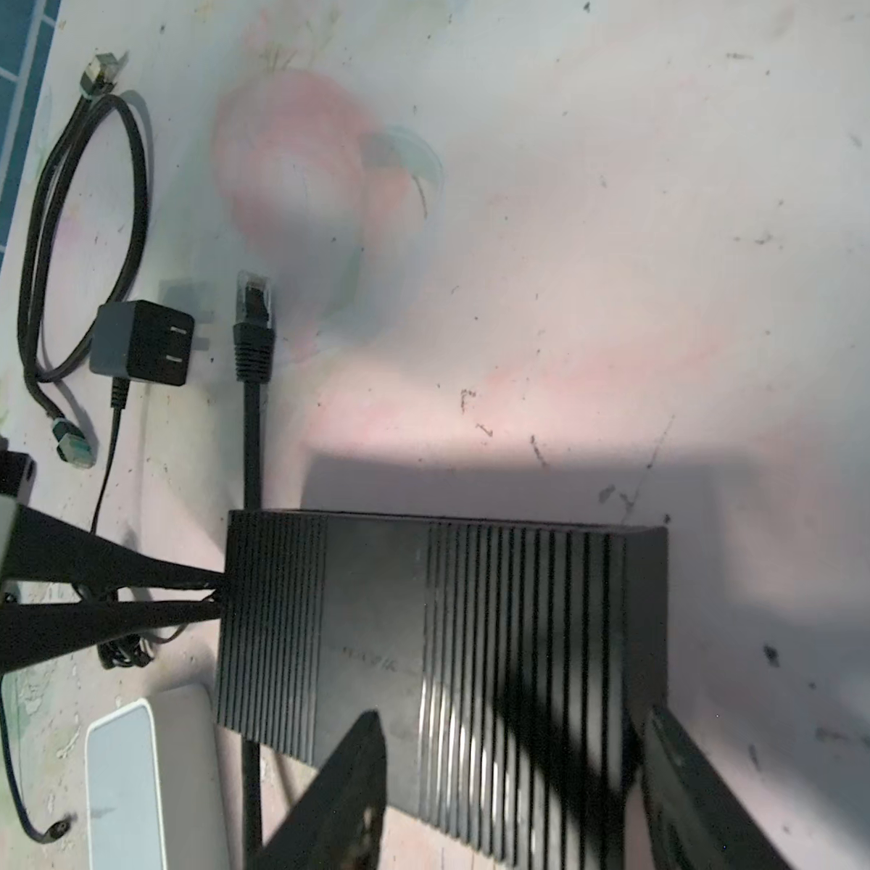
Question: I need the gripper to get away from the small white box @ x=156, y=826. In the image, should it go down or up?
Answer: Up

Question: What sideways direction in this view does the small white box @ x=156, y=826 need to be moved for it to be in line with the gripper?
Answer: Right

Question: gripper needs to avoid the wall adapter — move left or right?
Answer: Right

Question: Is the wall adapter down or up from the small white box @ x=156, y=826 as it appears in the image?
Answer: Up

